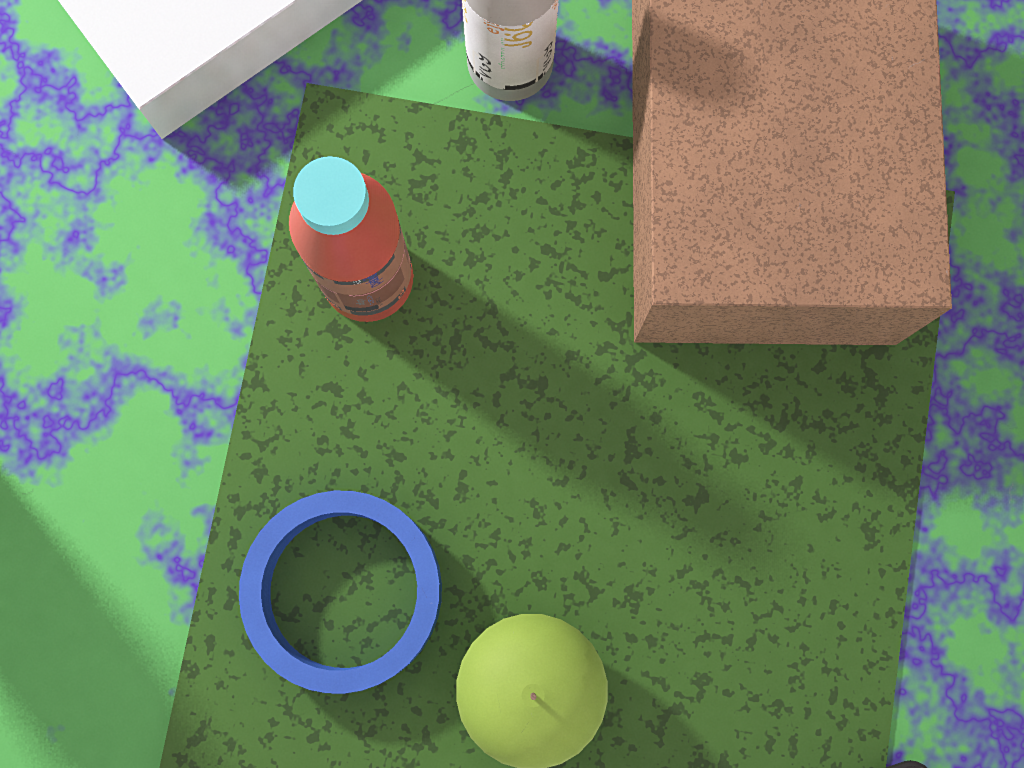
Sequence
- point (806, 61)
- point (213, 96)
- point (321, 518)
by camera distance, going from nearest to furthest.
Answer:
1. point (806, 61)
2. point (321, 518)
3. point (213, 96)

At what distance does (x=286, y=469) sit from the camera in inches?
25.25

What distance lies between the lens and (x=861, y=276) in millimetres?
571

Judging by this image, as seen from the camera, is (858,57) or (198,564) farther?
(198,564)

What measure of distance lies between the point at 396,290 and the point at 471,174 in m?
0.087

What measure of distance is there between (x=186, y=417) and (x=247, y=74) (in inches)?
7.38

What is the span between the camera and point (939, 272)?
57.1 centimetres

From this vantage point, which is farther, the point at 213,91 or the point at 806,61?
the point at 213,91

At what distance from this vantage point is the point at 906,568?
63.3cm

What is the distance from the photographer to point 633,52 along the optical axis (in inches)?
26.47

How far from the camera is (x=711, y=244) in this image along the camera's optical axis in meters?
0.573

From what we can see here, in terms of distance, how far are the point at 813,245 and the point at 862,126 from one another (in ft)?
0.206

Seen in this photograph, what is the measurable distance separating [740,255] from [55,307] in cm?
35.6

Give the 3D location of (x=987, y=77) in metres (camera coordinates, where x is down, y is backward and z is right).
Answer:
(-0.167, -0.680, 0.259)

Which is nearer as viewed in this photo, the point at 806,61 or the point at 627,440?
the point at 806,61

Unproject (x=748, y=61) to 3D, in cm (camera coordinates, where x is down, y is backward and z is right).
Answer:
(-15.2, -58.8, 11.1)

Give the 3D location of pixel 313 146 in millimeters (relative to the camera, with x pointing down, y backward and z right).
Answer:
(-127, -671, -106)

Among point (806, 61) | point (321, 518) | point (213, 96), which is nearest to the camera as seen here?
point (806, 61)

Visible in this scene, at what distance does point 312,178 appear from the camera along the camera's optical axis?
0.521 metres

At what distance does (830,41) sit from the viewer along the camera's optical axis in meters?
0.590

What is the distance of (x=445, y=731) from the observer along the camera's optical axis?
24.39 inches

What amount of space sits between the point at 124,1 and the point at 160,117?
0.060 metres

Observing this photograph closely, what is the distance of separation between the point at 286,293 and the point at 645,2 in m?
0.235
